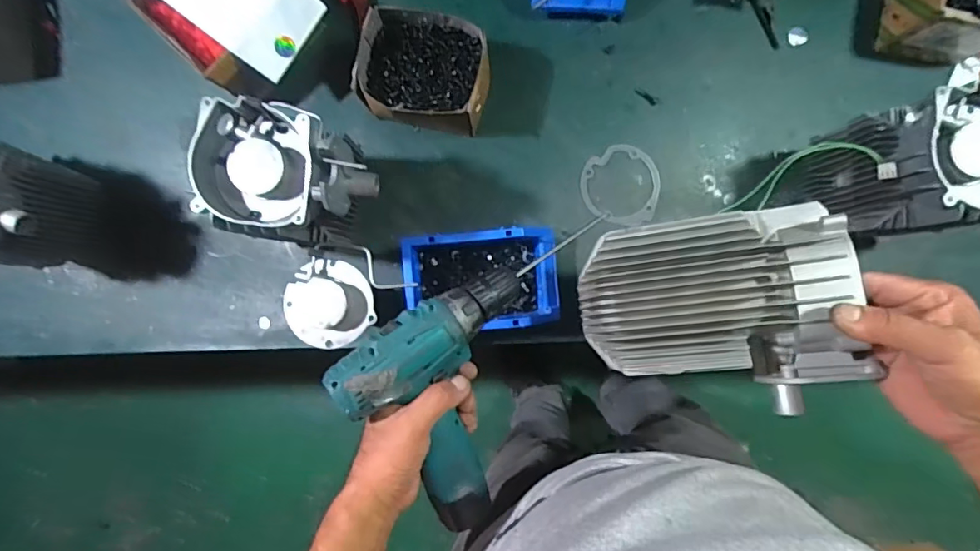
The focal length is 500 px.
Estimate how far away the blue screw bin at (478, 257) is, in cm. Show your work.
Edge pixels: (402, 280), (557, 269)
Actual span ≈ 18.9 cm
Span in the image = sqrt((557 - 402)^2 + (280 - 269)^2) = 155 px
Distance from the camera = focal length * actual span / span in the image = 500 * 18.9 / 155 = 61.0 cm
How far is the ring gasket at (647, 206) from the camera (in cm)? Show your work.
Edge pixels: (619, 143), (619, 225)
Actual span ≈ 10.4 cm
Span in the image = 225 - 143 = 82 px
Distance from the camera = focal length * actual span / span in the image = 500 * 10.4 / 82 = 63.4 cm
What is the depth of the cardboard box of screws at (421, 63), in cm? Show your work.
Edge pixels: (355, 56), (490, 82)
Actual span ≈ 16.6 cm
Span in the image = sqrt((490 - 355)^2 + (82 - 56)^2) = 137 px
Distance from the camera = focal length * actual span / span in the image = 500 * 16.6 / 137 = 60.6 cm
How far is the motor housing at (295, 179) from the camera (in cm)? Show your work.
Edge pixels: (187, 175), (378, 176)
Actual span ≈ 18.9 cm
Span in the image = sqrt((378 - 187)^2 + (176 - 175)^2) = 191 px
Distance from the camera = focal length * actual span / span in the image = 500 * 18.9 / 191 = 49.5 cm
